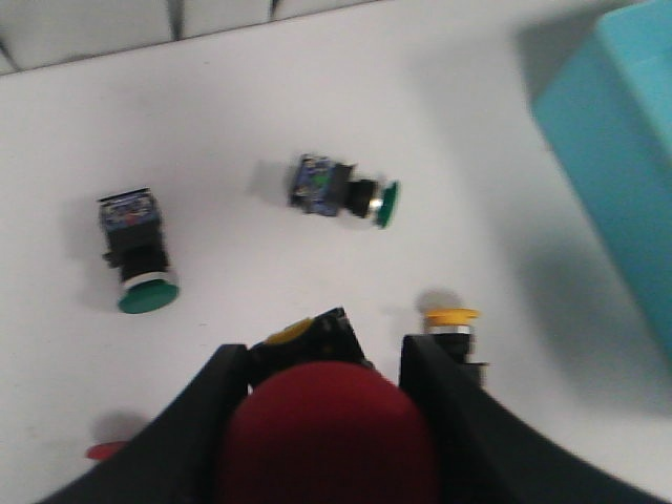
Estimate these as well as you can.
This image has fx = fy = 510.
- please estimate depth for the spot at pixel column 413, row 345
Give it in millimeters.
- 106 mm
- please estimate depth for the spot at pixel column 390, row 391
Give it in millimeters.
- 88 mm
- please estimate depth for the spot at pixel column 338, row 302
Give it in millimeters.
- 370 mm
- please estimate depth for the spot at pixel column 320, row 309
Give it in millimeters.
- 368 mm
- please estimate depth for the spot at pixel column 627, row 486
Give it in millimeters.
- 62 mm
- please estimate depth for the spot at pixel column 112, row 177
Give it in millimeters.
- 369 mm
